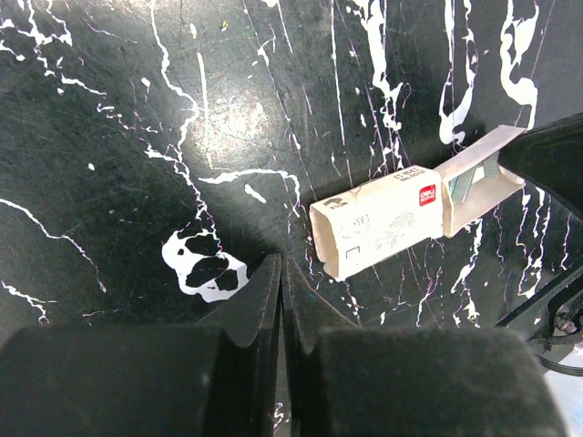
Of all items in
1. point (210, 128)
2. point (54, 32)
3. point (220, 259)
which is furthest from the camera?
point (220, 259)

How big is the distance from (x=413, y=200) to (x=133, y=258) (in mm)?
110

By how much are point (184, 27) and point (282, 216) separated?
7.4 centimetres

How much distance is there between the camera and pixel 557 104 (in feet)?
0.624

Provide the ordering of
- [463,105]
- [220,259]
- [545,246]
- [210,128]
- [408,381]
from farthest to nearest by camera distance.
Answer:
1. [545,246]
2. [463,105]
3. [220,259]
4. [210,128]
5. [408,381]

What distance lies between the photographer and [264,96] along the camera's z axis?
120mm

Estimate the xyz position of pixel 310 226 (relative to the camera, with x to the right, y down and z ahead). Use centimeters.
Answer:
(1.1, 0.2, 15.1)

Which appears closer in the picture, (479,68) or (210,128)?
(210,128)

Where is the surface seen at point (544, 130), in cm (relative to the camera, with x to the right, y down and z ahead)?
(10.9, -3.8, 14.8)

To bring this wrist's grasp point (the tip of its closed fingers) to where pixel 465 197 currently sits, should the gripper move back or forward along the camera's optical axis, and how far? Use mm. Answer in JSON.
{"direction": "forward", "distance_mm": 21}

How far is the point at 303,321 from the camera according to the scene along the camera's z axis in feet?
0.260

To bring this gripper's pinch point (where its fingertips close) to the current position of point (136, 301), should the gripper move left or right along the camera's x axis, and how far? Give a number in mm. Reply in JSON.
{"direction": "left", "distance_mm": 53}

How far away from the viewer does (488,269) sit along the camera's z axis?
0.229 meters

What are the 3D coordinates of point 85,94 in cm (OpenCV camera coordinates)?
(-5.5, -3.5, 9.8)

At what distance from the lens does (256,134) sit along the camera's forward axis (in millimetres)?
125

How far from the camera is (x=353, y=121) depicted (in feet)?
0.458

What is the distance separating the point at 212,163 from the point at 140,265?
44mm

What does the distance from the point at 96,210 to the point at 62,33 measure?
50mm

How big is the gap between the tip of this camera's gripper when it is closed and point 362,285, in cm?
5.4

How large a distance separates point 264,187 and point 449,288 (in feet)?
0.485

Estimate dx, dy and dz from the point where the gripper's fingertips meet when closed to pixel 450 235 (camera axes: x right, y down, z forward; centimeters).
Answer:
(7.8, -1.2, 1.5)

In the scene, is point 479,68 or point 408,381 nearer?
point 408,381

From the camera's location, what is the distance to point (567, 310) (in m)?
0.309

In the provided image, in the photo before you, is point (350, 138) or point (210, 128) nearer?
point (210, 128)

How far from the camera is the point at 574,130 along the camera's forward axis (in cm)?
13.5

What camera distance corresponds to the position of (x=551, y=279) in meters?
0.279

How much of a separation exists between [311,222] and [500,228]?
0.453 ft
